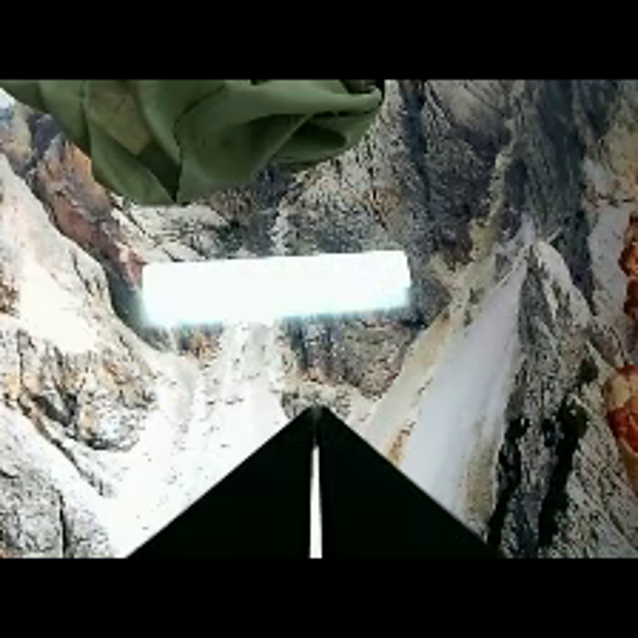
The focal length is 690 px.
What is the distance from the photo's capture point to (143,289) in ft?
1.702

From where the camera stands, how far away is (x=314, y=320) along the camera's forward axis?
551mm

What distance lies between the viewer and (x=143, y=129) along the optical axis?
1.756ft

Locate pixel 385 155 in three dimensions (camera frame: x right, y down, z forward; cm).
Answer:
(8.2, -16.3, 63.8)

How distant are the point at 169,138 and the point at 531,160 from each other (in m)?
0.367

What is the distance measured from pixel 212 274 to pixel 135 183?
9.4cm

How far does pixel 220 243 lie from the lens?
0.553 meters

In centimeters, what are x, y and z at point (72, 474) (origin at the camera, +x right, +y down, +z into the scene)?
(-15.3, 9.9, 46.5)

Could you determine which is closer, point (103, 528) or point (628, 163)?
point (103, 528)

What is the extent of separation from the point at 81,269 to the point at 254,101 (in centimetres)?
17.8

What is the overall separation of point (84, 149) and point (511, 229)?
0.386 metres

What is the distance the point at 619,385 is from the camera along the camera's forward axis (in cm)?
60.8

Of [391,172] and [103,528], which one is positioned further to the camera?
[391,172]

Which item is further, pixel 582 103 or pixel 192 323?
pixel 582 103

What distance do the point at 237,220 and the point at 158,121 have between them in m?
0.100

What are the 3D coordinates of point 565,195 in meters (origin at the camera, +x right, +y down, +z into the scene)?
(0.265, -0.134, 0.678)

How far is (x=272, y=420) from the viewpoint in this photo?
51.4 cm

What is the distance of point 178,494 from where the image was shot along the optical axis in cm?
47.9

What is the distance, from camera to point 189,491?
1.584 ft

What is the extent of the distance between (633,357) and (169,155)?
1.465 ft

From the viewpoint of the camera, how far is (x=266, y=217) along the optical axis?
574 millimetres
